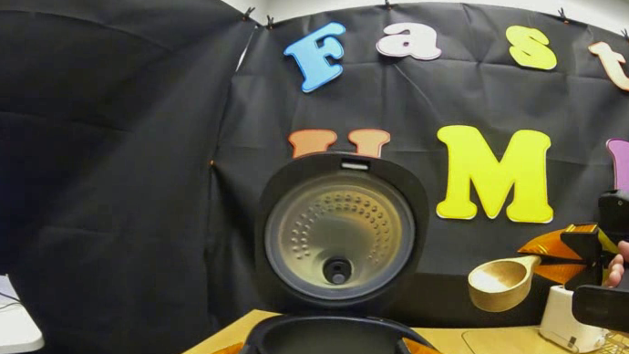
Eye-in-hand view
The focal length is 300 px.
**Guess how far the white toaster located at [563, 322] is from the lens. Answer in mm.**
Roughly 401 mm from the viewpoint.

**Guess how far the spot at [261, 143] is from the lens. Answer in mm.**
Roughly 919 mm from the viewpoint.

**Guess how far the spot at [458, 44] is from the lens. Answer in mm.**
Roughly 773 mm from the viewpoint.

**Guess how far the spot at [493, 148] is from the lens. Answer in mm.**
Roughly 660 mm from the viewpoint.

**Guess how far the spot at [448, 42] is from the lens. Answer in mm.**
Roughly 789 mm from the viewpoint.

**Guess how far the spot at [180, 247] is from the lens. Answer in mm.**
Roughly 802 mm from the viewpoint.

